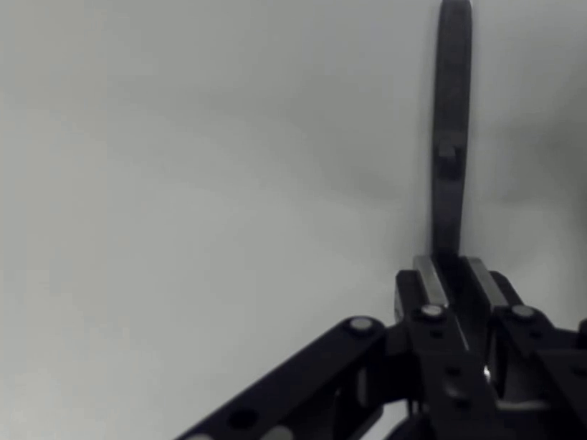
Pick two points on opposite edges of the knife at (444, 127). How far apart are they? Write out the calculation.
Real size ≈ 1.2 cm
Edges: (432, 127), (468, 129)
Size in the image = √((468 − 432)² + (129 − 127)²) = 36 px
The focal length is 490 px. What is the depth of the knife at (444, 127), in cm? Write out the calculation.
Distance from the camera = focal length × real size ÷ size in the image = 490 × 1.2 ÷ 36 = 16.3 cm
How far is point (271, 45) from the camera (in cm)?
16.1
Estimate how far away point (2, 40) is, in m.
0.163
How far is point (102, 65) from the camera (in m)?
0.163
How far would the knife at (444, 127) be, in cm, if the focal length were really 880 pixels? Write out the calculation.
Distance from the camera = focal length × real size ÷ size in the image = 880 × 1.2 ÷ 36 = 29.3 cm
